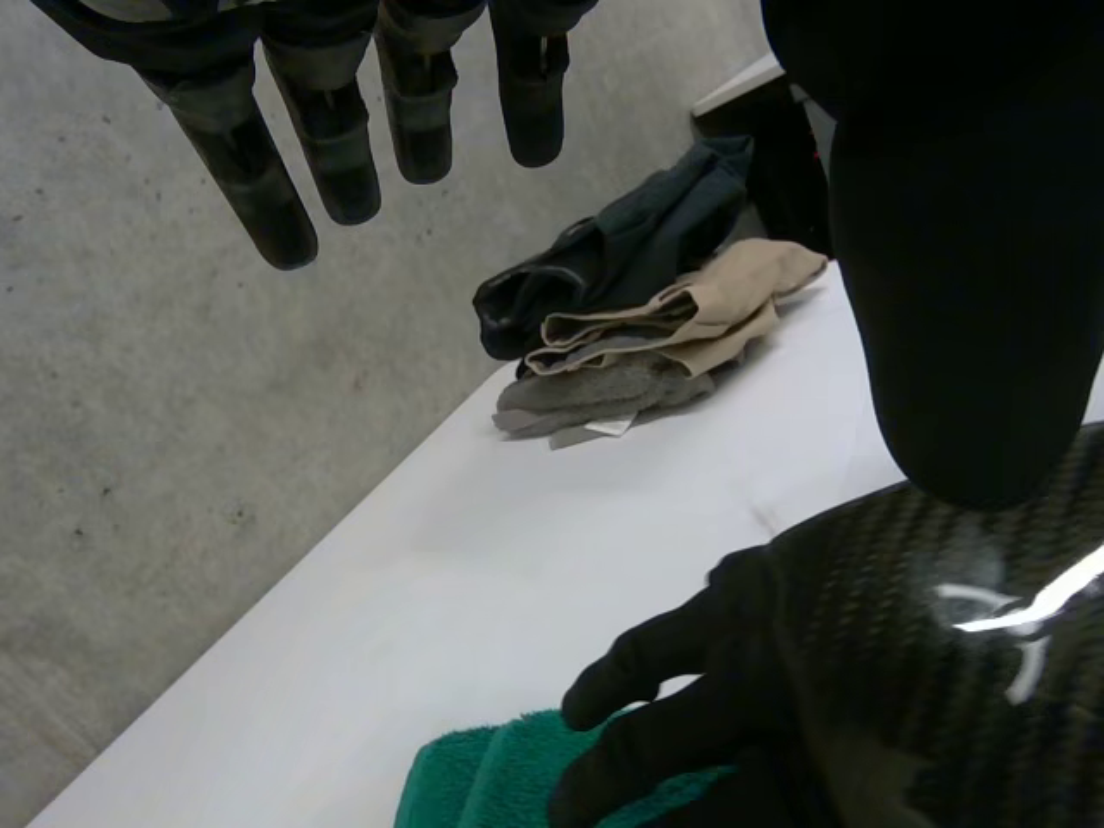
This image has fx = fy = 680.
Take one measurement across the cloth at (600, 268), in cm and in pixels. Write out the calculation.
Real span ~ 27.7 cm
Opposite edges: (483, 345), (746, 174)
Span in the image = sqrt((746 - 483)**2 + (345 - 174)**2) = 314 px
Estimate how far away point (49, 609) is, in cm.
53.5
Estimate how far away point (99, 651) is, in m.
0.556
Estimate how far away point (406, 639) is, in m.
0.460
